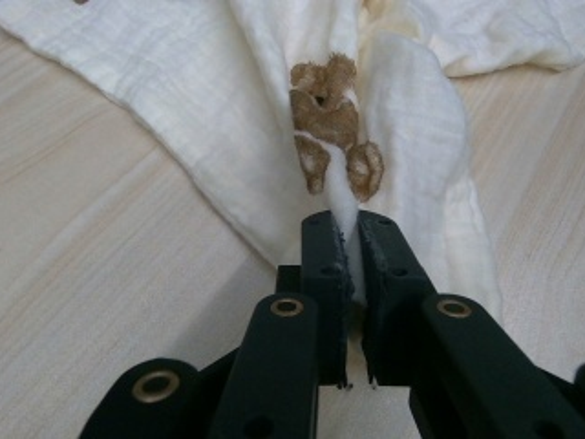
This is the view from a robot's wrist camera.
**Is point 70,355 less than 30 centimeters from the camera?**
Yes.

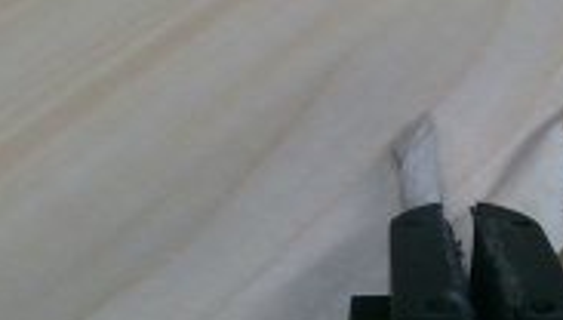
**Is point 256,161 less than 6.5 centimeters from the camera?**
No.

